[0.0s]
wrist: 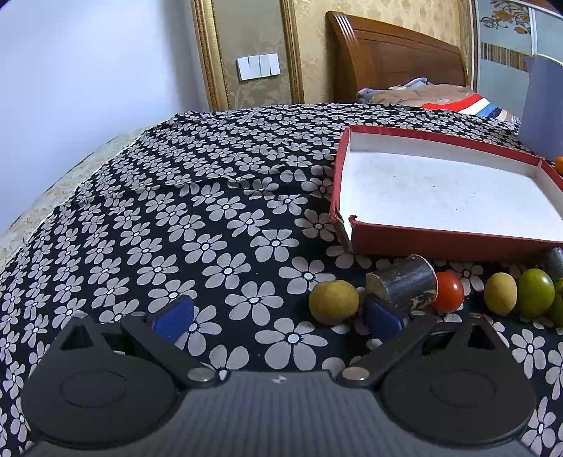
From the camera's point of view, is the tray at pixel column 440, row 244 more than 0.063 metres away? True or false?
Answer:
True.
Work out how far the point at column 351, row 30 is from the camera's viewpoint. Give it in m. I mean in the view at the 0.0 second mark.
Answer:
0.930 metres.
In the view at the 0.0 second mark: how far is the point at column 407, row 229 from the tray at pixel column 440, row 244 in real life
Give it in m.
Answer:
0.031 metres.
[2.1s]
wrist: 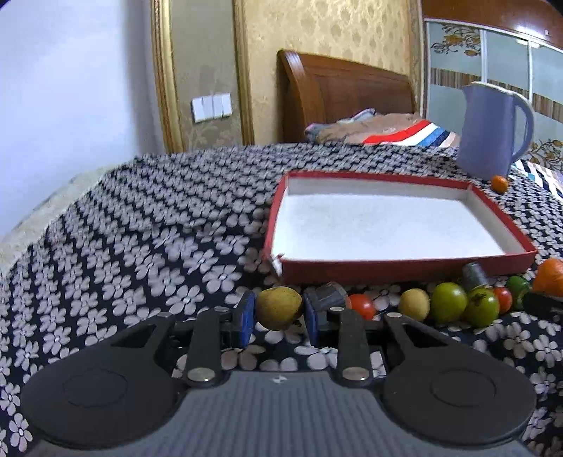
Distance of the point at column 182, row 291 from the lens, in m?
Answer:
0.237 metres.
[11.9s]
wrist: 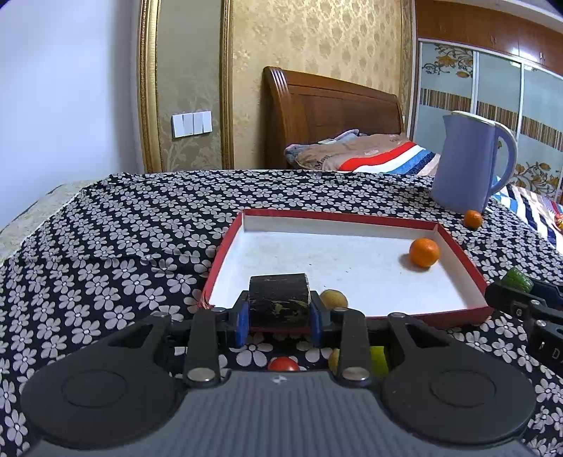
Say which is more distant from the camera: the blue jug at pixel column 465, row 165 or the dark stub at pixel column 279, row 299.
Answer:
The blue jug.
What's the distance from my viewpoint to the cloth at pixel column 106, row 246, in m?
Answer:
0.352 metres.
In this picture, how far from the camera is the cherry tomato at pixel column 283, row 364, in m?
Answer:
0.195 metres.
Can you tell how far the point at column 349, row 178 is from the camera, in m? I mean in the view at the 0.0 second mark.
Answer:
0.262 metres.
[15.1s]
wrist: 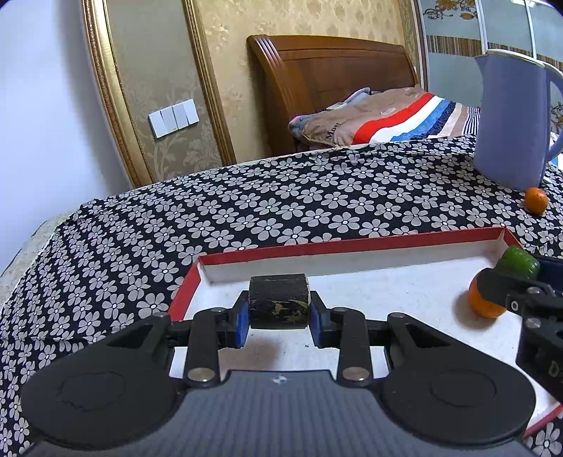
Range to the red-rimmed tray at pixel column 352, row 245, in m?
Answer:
0.225 metres.
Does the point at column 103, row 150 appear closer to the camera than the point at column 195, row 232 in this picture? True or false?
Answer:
False.
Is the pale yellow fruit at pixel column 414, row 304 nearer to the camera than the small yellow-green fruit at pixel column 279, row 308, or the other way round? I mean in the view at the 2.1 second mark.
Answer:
The small yellow-green fruit.
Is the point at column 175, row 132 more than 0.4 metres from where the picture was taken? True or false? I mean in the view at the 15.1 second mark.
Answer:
True.
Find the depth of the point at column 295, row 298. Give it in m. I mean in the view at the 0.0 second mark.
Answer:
0.165 metres.
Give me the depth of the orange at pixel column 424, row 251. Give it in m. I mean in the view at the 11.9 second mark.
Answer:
0.316 metres.
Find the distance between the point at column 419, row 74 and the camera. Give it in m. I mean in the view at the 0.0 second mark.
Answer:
1.282 metres.
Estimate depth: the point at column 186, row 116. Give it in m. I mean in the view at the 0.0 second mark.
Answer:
0.568 metres.
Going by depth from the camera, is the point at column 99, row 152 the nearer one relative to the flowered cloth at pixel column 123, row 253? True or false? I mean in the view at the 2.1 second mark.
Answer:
False.
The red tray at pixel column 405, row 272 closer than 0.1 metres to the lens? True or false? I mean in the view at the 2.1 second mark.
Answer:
False.
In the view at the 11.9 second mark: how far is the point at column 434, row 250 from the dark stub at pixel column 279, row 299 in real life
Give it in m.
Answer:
0.276 metres.
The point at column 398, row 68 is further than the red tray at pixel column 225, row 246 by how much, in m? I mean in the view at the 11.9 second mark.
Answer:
1.883 metres.
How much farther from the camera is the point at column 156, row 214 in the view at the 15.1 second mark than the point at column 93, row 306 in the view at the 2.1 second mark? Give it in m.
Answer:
0.199 metres.
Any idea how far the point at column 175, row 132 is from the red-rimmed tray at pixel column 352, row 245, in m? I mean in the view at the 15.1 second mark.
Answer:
0.818 metres.
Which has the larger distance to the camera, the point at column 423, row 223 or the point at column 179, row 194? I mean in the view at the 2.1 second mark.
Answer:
The point at column 179, row 194.
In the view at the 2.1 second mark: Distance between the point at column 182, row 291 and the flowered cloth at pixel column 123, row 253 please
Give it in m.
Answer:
0.121 metres.
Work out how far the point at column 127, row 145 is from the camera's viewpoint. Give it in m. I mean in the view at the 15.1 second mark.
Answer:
0.705 metres.
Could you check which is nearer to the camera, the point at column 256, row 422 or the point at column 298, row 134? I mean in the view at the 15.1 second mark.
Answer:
The point at column 256, row 422.
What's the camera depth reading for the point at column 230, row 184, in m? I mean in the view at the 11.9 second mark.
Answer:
0.573 metres.
